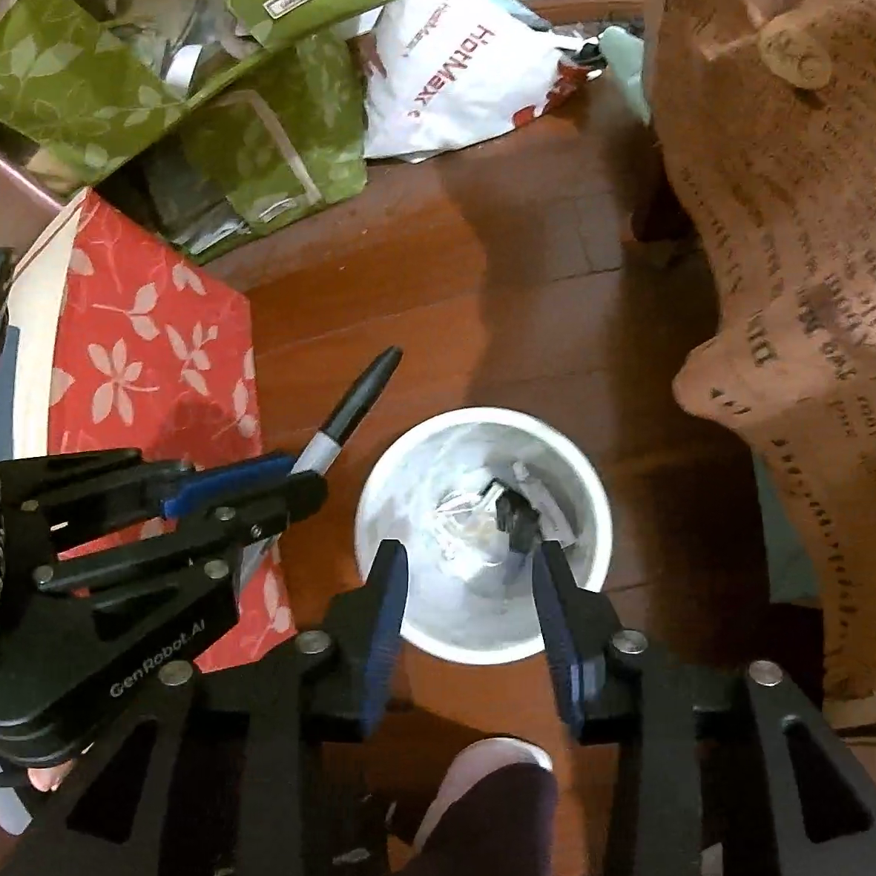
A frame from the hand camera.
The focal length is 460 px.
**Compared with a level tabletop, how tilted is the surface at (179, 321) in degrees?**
90 deg

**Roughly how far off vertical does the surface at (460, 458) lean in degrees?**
7 deg

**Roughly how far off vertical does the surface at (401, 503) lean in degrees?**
2 deg

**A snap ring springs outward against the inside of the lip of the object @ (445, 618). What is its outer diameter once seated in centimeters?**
17.0 cm

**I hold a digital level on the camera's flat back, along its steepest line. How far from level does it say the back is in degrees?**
17 deg

